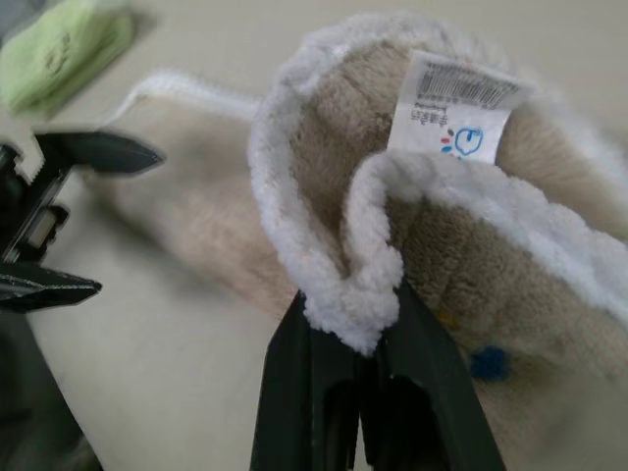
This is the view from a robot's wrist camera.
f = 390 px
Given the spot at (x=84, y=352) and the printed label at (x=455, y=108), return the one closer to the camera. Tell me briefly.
Pretty sure it's the printed label at (x=455, y=108).
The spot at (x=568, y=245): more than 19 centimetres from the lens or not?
no
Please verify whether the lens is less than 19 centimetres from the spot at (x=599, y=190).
yes
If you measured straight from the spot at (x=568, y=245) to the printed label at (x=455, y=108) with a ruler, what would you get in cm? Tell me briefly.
Around 4.4 centimetres.
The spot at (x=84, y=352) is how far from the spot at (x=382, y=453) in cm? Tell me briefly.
Roughly 21.6 centimetres.
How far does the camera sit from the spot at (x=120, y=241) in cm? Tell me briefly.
Roughly 25.2 centimetres.
